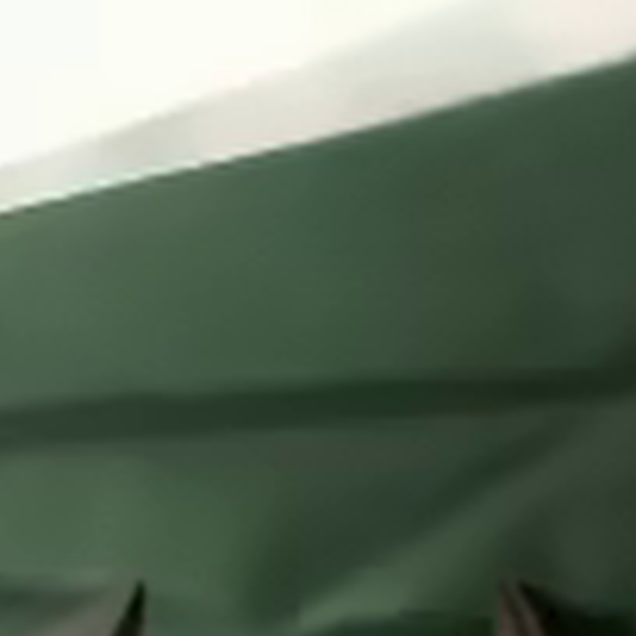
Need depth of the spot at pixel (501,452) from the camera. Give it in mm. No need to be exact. Approximately 207 millimeters.
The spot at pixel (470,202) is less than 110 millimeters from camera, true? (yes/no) No.
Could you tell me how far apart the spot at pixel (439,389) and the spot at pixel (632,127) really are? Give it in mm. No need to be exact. Approximately 48 millimeters.
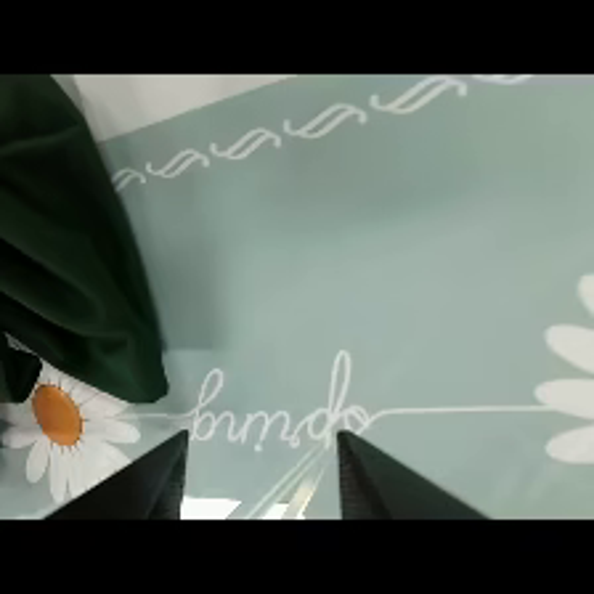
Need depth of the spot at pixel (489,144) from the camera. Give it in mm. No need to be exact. Approximately 208 millimeters.
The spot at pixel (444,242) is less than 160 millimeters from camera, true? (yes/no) No.
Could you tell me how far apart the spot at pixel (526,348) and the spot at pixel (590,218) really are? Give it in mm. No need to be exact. Approximately 50 millimeters.
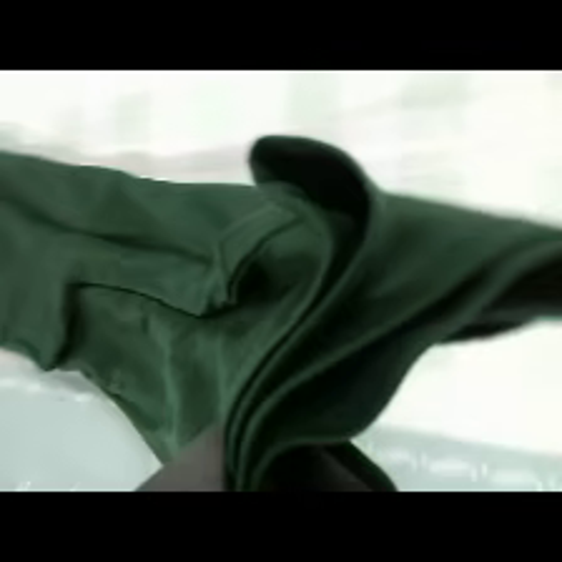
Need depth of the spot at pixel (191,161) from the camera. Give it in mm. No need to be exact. Approximately 431 millimeters.
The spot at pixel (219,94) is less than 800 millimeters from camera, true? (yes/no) Yes.
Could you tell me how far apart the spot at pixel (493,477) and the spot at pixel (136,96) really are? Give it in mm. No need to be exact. Approximately 370 millimeters.
